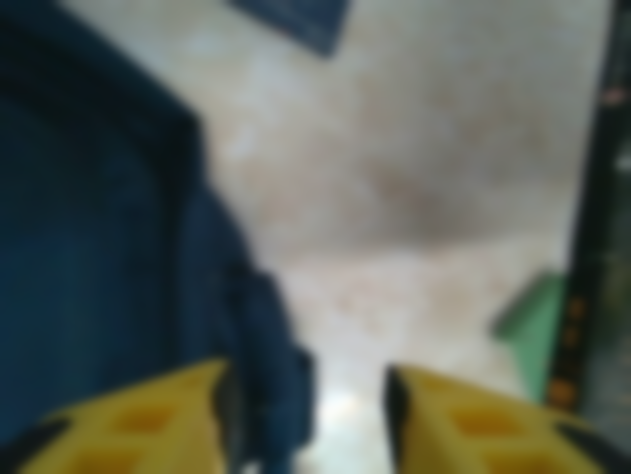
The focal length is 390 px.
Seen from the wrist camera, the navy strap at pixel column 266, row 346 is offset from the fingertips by 0.8 inches left.
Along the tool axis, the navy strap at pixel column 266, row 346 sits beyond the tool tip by 2.4 inches.
